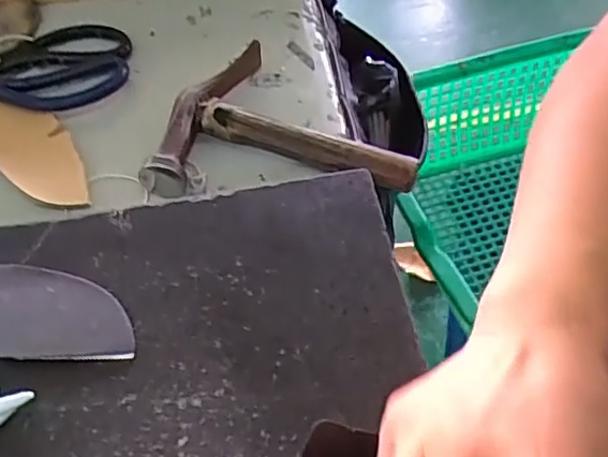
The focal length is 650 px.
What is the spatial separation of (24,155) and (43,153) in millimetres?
13

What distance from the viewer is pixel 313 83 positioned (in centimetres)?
48.9

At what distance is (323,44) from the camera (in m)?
0.53

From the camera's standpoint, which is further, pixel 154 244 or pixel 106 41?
pixel 106 41

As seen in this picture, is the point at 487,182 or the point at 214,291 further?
the point at 487,182

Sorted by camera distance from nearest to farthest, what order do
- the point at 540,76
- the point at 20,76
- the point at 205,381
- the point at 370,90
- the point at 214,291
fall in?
the point at 205,381
the point at 214,291
the point at 20,76
the point at 370,90
the point at 540,76

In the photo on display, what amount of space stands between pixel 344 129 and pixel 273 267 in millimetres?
152

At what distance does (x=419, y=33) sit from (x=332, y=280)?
65.78 inches

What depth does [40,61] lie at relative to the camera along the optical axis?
0.50 metres

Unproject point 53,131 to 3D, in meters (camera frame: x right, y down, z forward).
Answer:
(-0.179, -0.069, 0.458)

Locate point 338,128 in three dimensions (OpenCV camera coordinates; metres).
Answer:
(0.024, -0.071, 0.459)

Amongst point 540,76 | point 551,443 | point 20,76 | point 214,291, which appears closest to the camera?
point 551,443

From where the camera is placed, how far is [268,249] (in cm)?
35.2

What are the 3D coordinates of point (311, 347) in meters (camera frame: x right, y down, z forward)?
(0.004, 0.057, 0.314)

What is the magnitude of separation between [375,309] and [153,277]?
11.9 cm

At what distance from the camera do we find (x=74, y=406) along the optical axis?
303 mm

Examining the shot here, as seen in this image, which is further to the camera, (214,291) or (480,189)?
(480,189)

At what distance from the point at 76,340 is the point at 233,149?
180 millimetres

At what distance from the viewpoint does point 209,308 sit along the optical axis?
0.33 m

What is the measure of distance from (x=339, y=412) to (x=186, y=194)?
0.19 metres

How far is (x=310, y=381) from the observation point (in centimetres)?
30.2

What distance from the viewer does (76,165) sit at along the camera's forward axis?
0.43 m

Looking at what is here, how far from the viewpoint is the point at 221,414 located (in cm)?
29.5
